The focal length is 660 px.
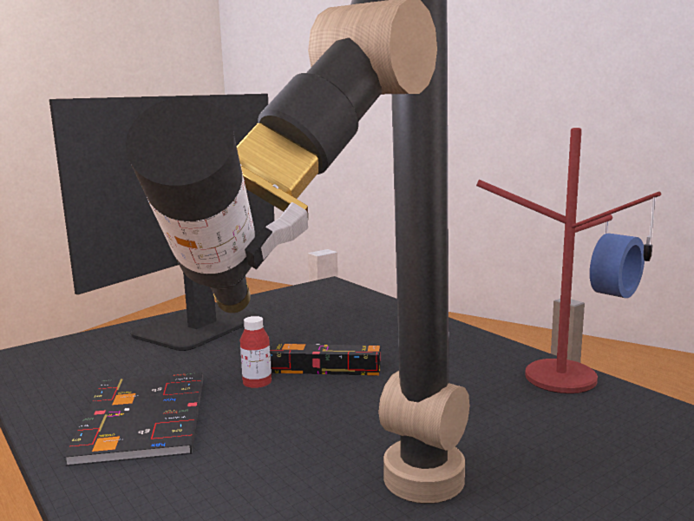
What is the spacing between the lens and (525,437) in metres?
0.895

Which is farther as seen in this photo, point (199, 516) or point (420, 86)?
point (199, 516)

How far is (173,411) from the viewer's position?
37.93 inches

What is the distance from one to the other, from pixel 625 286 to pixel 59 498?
90.0 cm

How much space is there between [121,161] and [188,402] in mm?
445

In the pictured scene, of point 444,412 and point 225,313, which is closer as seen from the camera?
point 444,412

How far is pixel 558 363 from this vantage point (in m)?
1.058

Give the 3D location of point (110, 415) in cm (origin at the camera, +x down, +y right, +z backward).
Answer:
(22.5, -34.4, -95.5)

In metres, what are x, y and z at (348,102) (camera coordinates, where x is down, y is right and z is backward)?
(-0.119, 0.001, -0.498)

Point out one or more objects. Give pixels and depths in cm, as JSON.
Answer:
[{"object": "box", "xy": [325, 359], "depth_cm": 110.1}, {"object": "book", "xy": [139, 419], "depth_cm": 94.0}, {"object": "bottle", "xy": [255, 353], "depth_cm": 105.1}]

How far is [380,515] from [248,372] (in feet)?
1.288

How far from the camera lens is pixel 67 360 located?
1.193m

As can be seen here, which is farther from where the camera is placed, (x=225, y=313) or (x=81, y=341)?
(x=225, y=313)

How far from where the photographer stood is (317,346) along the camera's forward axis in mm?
1132

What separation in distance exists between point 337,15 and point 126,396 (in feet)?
2.341

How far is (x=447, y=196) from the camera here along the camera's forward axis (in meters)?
0.696

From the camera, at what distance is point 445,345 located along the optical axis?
0.734 m

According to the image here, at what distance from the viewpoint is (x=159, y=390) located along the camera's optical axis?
1.033 metres
